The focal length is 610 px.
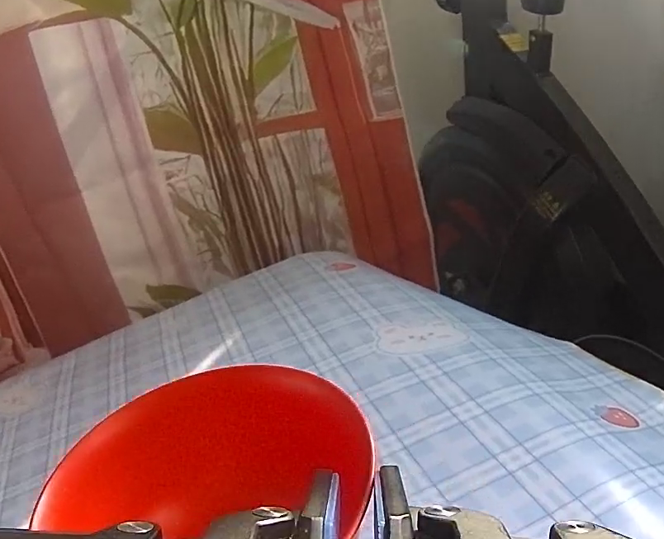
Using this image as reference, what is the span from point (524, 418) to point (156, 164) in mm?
510

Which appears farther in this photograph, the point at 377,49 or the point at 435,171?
the point at 435,171

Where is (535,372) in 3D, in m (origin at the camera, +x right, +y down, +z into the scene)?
(0.130, 0.064, 0.375)

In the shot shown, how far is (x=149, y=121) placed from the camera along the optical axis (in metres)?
0.66

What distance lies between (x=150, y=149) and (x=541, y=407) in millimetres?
517

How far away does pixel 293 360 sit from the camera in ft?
1.46

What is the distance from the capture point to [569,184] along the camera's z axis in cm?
64.9

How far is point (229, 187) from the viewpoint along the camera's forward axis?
0.71 metres

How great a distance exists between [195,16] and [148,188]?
0.665ft

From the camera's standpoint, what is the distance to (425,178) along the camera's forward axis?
37.61 inches

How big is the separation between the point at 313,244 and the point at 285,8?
0.947ft

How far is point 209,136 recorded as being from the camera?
687 mm

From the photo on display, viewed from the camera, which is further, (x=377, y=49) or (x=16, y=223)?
(x=377, y=49)

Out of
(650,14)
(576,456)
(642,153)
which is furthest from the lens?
(642,153)

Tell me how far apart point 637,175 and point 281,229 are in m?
0.58

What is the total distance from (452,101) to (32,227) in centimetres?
64.7

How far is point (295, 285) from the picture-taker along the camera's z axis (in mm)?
570

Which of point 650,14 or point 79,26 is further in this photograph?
point 650,14

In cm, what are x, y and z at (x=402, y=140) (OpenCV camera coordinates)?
(8.7, -16.3, 76.2)

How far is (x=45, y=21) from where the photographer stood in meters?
0.58

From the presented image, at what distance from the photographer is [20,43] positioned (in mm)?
577

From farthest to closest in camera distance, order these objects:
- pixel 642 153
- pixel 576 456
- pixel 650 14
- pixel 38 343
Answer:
pixel 642 153, pixel 650 14, pixel 38 343, pixel 576 456

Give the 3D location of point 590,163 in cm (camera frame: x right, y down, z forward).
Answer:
(27.7, -12.1, 62.3)
